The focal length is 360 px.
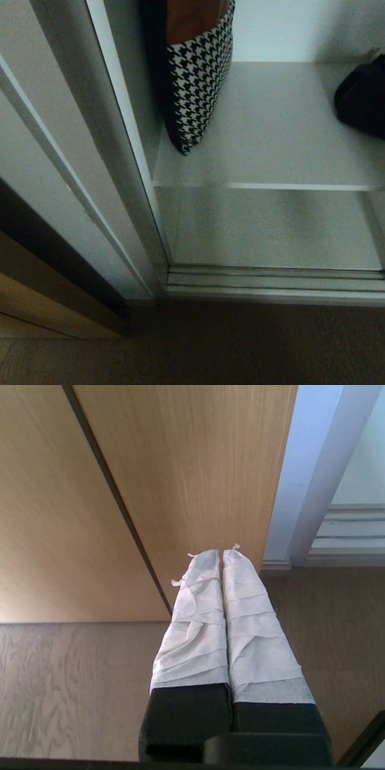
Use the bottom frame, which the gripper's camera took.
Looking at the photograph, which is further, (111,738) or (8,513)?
(111,738)

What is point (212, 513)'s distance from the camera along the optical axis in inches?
15.22

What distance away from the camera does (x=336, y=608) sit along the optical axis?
2.448 feet

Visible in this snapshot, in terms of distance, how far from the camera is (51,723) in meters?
0.70

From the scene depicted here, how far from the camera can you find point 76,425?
270 millimetres

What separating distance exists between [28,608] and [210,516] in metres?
0.45

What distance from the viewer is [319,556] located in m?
0.75

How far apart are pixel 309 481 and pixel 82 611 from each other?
18.53 inches

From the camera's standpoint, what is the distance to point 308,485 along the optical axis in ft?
1.72

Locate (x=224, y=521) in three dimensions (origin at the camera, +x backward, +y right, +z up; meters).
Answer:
(-0.398, 0.037, 0.063)

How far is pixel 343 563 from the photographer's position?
770 mm

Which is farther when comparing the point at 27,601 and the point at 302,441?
the point at 27,601

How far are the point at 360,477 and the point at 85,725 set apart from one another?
0.78m

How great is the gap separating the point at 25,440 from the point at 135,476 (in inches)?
3.73

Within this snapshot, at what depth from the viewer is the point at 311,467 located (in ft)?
1.58

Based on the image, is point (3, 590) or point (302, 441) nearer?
point (302, 441)

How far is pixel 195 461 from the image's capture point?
310 millimetres

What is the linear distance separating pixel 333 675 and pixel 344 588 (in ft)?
0.62

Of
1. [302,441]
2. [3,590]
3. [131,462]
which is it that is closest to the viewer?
[131,462]

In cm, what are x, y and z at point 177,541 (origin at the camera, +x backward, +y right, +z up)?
(-44.1, -1.7, 4.5)

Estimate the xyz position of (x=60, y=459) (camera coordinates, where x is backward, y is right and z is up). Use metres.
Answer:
(-0.304, -0.113, 0.102)

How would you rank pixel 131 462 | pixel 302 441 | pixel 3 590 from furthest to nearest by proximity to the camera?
pixel 3 590 → pixel 302 441 → pixel 131 462

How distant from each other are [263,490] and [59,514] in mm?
216
